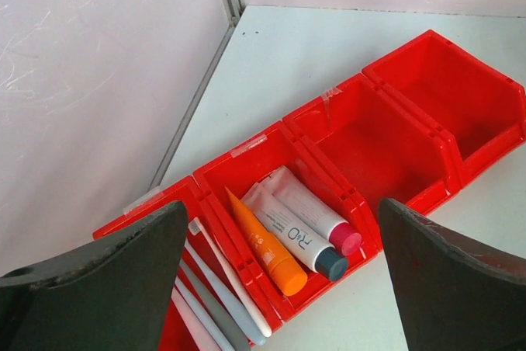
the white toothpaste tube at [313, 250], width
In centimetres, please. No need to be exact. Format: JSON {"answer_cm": 3}
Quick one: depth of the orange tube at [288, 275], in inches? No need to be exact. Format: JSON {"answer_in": 12}
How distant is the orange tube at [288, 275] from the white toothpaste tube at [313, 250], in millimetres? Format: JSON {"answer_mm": 33}
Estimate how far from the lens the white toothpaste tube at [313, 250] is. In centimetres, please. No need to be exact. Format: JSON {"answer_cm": 32}
